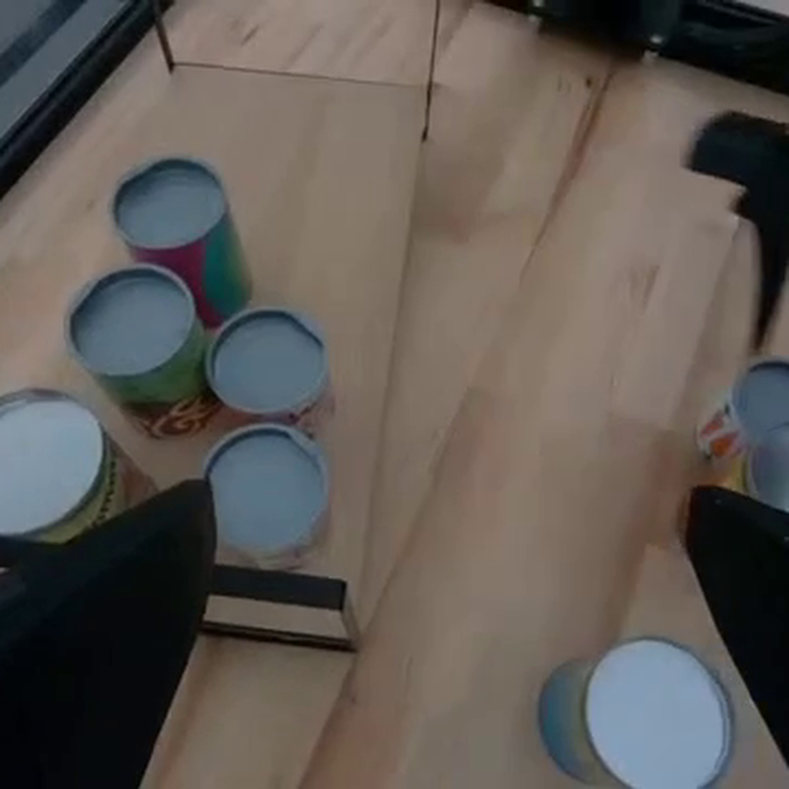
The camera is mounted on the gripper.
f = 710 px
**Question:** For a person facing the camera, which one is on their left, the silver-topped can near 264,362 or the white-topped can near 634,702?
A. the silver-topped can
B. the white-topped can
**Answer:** B

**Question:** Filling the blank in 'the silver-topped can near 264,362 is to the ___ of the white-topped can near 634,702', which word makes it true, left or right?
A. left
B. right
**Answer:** A

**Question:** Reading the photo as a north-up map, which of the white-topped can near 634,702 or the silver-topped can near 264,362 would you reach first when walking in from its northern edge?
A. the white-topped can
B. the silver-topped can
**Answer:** B

